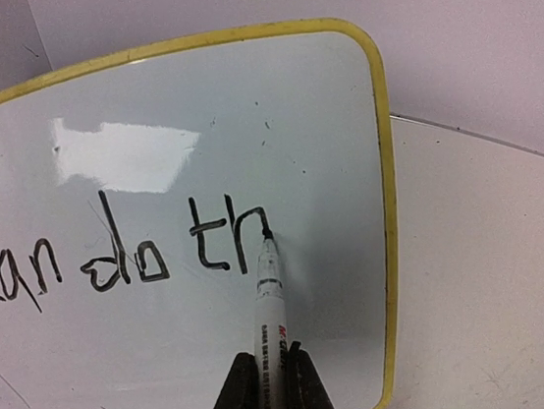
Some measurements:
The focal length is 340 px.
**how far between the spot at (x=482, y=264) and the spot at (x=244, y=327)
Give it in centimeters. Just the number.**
23.6

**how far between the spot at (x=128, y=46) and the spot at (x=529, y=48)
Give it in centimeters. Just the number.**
63.9

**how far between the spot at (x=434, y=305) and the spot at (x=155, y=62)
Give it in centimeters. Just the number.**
25.5

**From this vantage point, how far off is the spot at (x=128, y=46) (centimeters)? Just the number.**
54.1

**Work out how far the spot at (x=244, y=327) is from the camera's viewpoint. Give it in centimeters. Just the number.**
14.2

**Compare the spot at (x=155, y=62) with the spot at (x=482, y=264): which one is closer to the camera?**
spot at (x=155, y=62)

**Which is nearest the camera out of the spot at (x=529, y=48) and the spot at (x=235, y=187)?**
spot at (x=235, y=187)

